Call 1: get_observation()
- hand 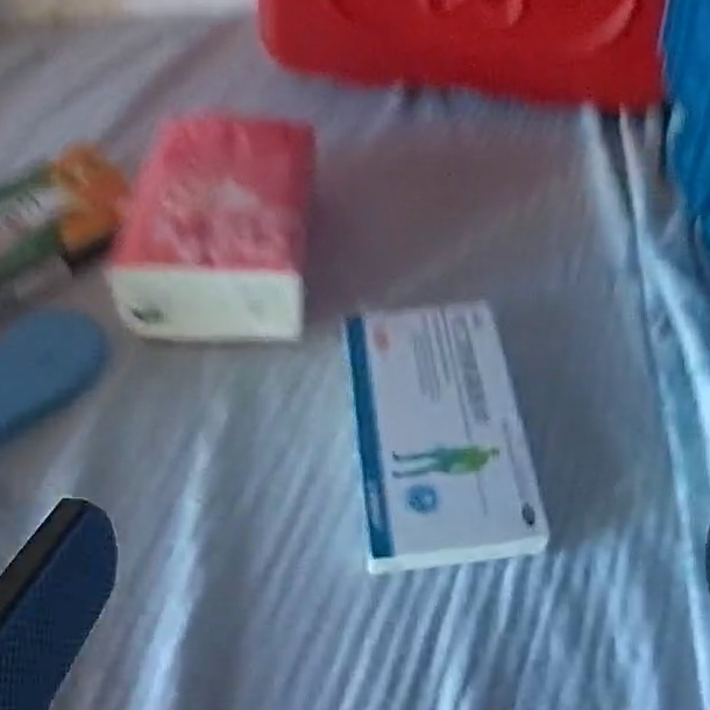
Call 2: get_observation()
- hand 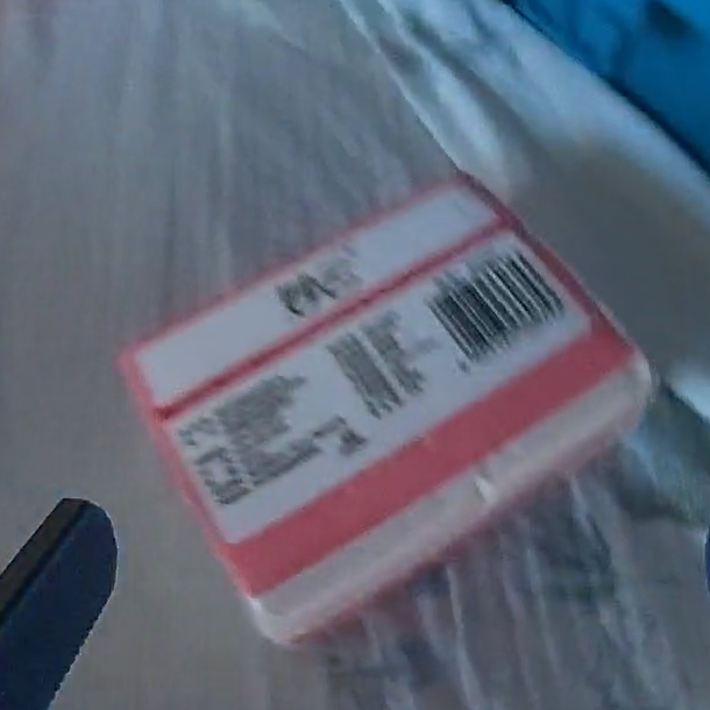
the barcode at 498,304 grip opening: 0.028m.
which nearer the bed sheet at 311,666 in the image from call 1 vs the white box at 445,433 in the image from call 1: The bed sheet.
